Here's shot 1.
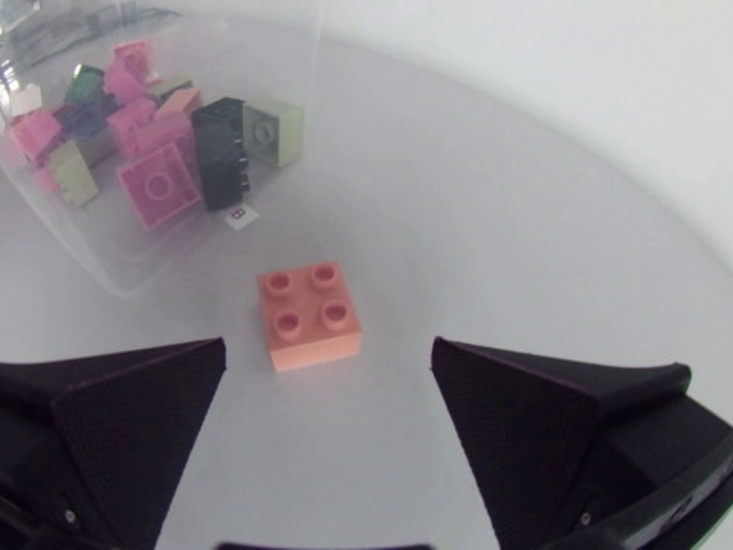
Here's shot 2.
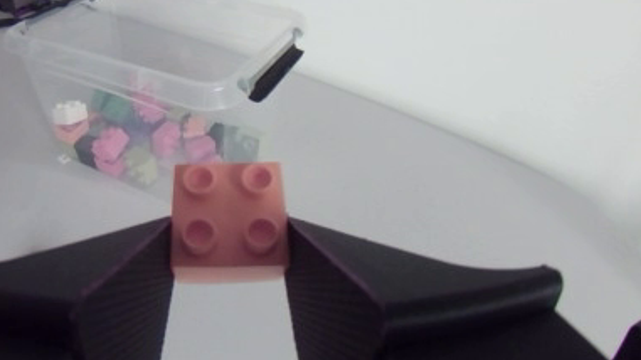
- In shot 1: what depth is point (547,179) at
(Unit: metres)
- around 0.216 meters
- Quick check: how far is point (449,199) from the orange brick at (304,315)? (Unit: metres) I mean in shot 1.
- around 0.114 meters
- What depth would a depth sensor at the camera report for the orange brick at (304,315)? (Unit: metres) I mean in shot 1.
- around 0.116 meters
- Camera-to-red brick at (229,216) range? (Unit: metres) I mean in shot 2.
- around 0.106 meters
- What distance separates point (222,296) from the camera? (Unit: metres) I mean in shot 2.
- around 0.323 meters
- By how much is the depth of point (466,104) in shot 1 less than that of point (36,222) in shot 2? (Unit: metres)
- 0.054 meters
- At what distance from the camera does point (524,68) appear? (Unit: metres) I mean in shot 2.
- around 0.475 meters
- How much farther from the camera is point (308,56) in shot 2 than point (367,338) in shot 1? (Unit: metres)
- 0.488 meters
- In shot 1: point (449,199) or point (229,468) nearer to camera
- point (229,468)
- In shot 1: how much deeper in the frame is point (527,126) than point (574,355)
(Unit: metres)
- around 0.128 meters
